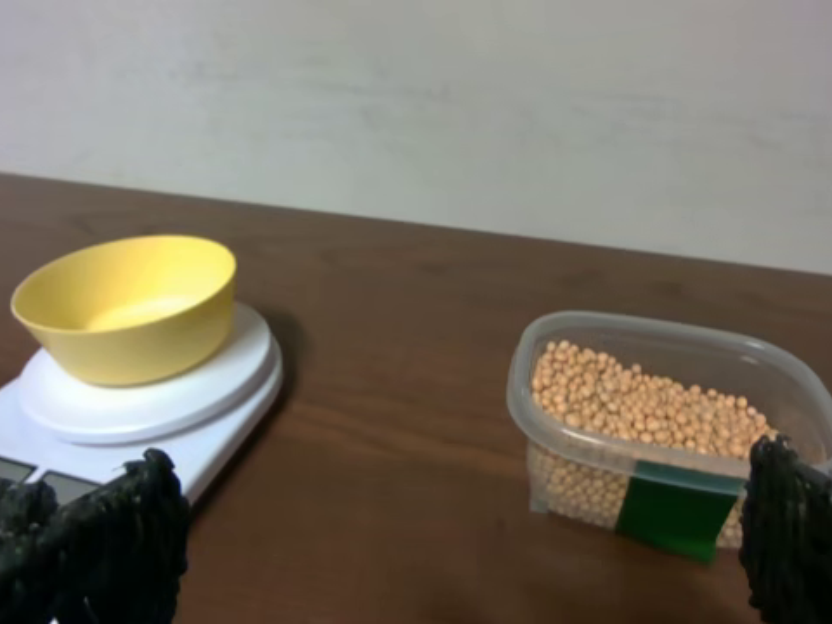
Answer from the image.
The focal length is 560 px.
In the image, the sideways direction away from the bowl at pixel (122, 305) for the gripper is right.
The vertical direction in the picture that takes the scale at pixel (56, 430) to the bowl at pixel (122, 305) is up.
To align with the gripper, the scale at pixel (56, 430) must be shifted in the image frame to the right.
